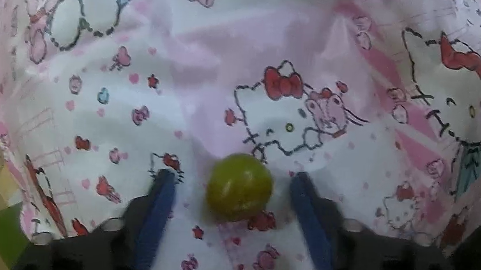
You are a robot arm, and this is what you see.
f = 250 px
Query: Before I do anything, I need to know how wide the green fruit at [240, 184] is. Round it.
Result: 0.03 metres.
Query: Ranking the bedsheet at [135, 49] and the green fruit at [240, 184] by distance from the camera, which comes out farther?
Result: The bedsheet.
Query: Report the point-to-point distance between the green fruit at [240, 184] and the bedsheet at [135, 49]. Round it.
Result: 0.09 metres.
